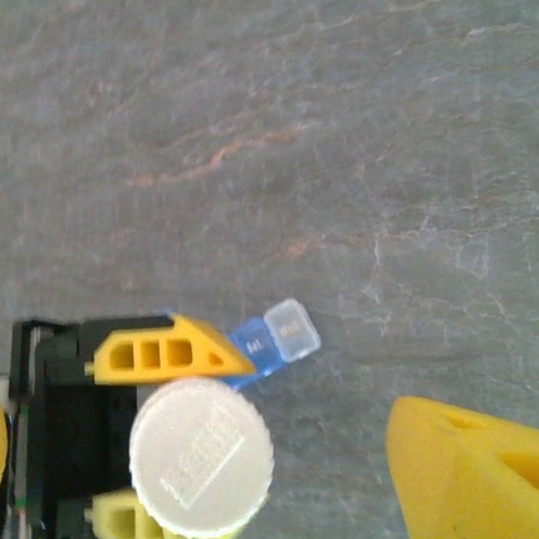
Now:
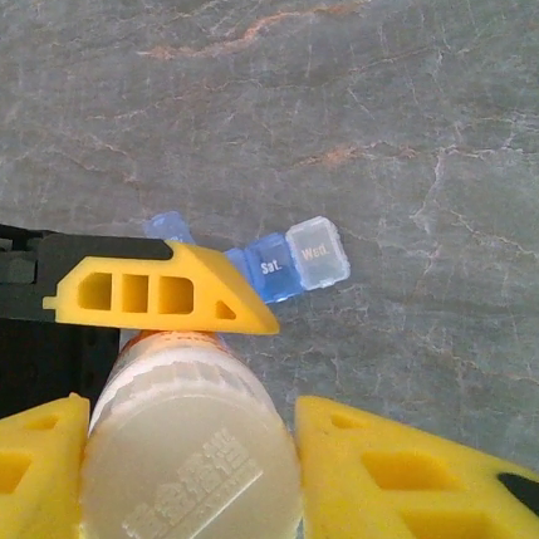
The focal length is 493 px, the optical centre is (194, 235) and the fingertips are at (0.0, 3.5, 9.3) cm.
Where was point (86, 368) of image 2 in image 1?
[113, 428]
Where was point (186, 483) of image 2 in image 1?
[197, 450]
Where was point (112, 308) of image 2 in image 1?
[135, 368]
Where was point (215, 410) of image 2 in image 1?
[210, 402]
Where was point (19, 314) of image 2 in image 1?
[68, 379]
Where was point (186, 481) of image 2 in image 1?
[197, 449]
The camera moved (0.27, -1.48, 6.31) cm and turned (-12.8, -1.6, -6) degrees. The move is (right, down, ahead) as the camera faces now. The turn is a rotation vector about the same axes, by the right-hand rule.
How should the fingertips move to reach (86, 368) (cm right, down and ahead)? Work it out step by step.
Match in image 1: (113, 428)
Lens distortion: small
Without the rotation = (113, 428) rotated by (12.8, 1.6, 6) degrees = (118, 301)
Shift in y = 301 - 368 = -67 px
Pixels from centre = 301 - 235 = 66 px
Depth = (focal length * move down - pixels from centre * move ahead) / shift = (493 * (-1.48) - 66 * 6.31) / (-67) = (-729.64 - 416.46) / (-67) = -1146.1 / (-67) = 17.1 cm
Right of the camera = (x - centre x) * depth / focal length = (86 - 194) * 17.1 / 493 = -3.7 cm
Down from the camera = (y - centre y) * depth / focal length = (368 - 235) * 17.1 / 493 = 4.6 cm
Offset = (right, down, depth) - fingertips = (-3.7, 4.6, 17.1) - (0.0, 3.5, 9.3) = (-3.7, 1.1, 7.8) cm
Between the fingers? no
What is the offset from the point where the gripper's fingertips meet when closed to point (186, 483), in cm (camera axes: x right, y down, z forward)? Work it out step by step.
Match in image 1: (197, 450)
Lens distortion: small
Without the rotation = (197, 450) rotated by (12.8, 1.6, 6) degrees = (195, 329)
Shift in y = 329 - 483 = -154 px
Pixels from centre = 329 - 235 = 94 px
Depth = (focal length * move down - pixels from centre * move ahead) / shift = (493 * (-1.48) - 94 * 6.31) / (-154) = (-729.64 - 593.14) / (-154) = -1322.78 / (-154) = 8.6 cm
Right of the camera = (x - centre x) * depth / focal length = (186 - 194) * 8.6 / 493 = -0.1 cm
Down from the camera = (y - centre y) * depth / focal length = (483 - 235) * 8.6 / 493 = 4.3 cm
Offset = (right, down, depth) - fingertips = (-0.1, 4.3, 8.6) - (0.0, 3.5, 9.3) = (-0.1, 0.8, -0.7) cm
Between the fingers? yes
